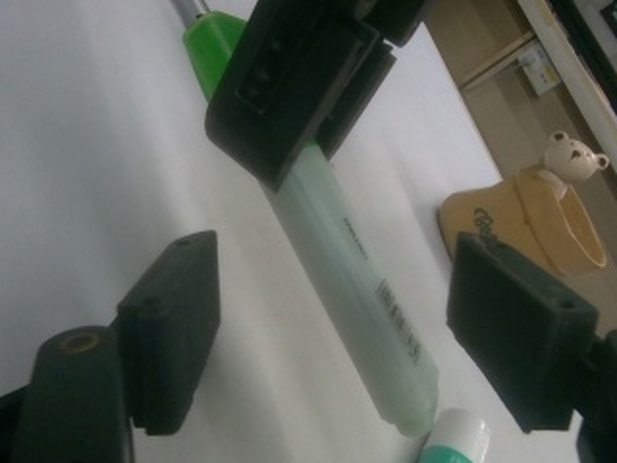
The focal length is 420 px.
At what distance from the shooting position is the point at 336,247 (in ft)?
0.350

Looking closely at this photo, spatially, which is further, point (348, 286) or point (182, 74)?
point (182, 74)

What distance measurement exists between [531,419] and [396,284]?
0.165 meters

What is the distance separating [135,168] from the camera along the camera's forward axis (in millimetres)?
152

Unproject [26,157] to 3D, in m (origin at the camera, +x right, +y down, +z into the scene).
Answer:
(-0.088, -0.023, 0.127)

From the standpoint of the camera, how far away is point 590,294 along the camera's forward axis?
1.577 m

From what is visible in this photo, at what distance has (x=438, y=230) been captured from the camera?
310mm

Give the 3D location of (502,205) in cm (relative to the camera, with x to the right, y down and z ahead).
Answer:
(12.5, -1.7, 27.4)

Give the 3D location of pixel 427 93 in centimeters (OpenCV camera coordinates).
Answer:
(11.9, -13.9, 42.4)

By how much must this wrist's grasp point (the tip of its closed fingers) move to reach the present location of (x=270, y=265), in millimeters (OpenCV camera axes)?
(-22, 8, 66)

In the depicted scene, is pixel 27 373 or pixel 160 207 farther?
pixel 160 207

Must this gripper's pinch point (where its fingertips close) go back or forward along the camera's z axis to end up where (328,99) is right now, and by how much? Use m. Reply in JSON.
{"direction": "back", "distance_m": 0.025}

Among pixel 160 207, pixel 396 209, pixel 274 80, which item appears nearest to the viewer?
pixel 274 80

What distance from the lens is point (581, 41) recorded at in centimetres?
99.6

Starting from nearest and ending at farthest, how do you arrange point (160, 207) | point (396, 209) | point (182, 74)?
point (160, 207), point (182, 74), point (396, 209)

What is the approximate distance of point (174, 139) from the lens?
0.560 ft

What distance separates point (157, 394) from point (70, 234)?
0.081 metres

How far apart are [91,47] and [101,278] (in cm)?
9.6

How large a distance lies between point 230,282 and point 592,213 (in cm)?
172.7

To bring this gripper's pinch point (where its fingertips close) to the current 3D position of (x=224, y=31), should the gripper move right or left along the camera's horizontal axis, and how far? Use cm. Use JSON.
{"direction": "left", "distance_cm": 2.6}

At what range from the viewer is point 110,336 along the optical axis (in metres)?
0.062

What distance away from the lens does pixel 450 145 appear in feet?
1.335

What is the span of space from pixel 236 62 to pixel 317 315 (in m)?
0.123

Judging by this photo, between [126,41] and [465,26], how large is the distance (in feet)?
5.883

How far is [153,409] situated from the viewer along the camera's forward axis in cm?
6.8

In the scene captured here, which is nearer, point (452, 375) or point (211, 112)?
point (211, 112)

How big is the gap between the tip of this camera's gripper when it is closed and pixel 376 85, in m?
0.049
